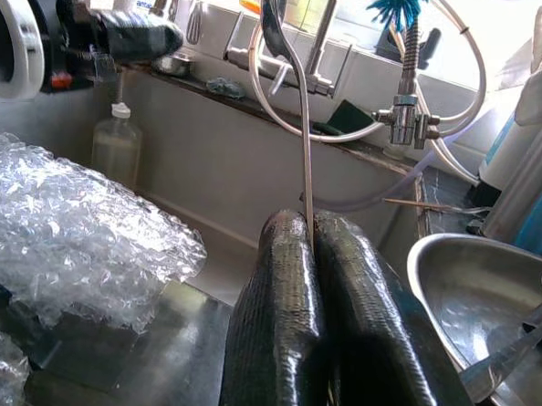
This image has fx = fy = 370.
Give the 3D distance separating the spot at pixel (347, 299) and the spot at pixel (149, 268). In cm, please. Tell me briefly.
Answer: Roughly 10.7 cm.
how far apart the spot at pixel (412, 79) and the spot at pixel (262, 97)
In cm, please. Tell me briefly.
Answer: 23.8 cm or so.
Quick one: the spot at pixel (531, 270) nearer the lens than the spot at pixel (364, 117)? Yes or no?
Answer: yes
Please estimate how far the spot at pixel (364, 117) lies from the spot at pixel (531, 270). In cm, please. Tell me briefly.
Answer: The distance is about 36.8 cm.
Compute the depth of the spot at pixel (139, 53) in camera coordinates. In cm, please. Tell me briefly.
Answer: 21.9 cm or so.
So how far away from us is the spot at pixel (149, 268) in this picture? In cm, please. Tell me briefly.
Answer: It's 14.9 cm away.
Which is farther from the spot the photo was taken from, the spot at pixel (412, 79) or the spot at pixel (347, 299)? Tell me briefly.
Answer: the spot at pixel (412, 79)
